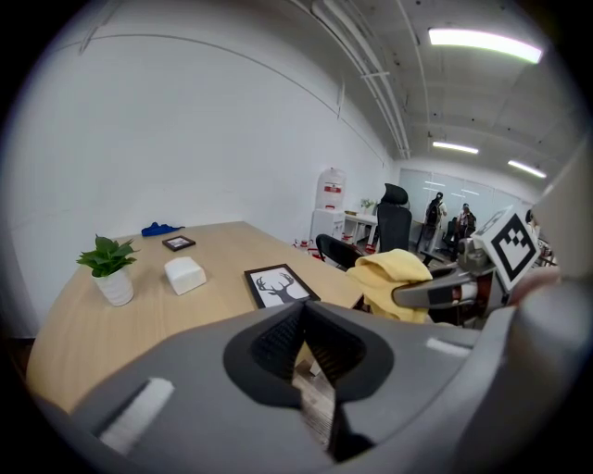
A string stretched from the surface at (357, 207) to the surface at (290, 232) would measure 164 centimeters.
Relative to the camera, the surface at (290, 232) sits at a depth of 148 centimeters.
The range from the camera to the surface at (242, 198) is 102 centimeters.
